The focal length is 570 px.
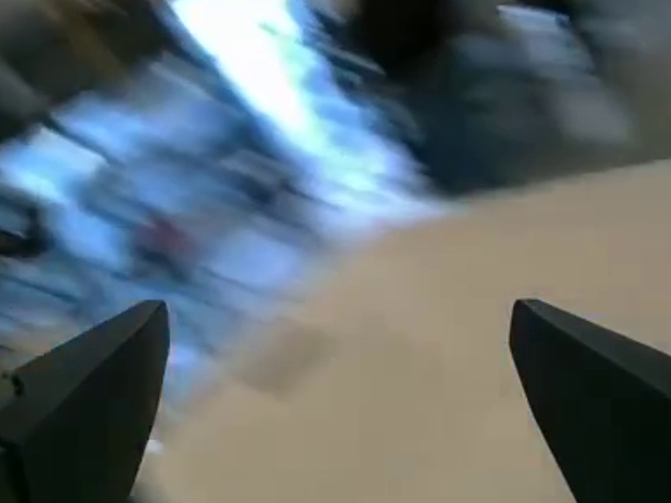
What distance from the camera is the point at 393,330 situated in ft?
1.83

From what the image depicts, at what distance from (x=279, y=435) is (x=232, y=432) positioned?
0.04 m

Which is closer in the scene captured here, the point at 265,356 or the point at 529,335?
the point at 529,335

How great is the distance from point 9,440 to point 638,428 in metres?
0.08

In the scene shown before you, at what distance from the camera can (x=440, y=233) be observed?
19.21 inches

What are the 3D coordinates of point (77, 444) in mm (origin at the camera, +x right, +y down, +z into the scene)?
(-32, 24, 70)

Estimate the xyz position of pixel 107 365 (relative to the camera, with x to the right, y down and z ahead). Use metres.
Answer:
(-0.032, 0.016, 0.078)

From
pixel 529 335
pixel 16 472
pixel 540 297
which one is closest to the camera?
pixel 16 472

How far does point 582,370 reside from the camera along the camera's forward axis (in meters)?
0.09

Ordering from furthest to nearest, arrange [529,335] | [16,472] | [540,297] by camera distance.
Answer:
[540,297], [529,335], [16,472]

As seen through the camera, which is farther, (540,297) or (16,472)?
(540,297)

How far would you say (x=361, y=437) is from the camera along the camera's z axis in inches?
20.46

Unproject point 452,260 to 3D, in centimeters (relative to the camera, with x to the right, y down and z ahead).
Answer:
(9.8, 0.7, 48.8)

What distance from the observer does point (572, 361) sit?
0.314 feet

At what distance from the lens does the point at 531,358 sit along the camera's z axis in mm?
111

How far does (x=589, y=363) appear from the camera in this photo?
0.300ft

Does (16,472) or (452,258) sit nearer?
(16,472)

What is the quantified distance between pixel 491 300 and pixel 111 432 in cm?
42.2

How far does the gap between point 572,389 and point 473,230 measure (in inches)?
14.45

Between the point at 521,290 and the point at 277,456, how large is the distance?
0.827 ft

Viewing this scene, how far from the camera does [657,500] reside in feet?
0.26

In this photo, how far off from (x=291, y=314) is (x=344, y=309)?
2.05 inches

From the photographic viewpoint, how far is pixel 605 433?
0.09m
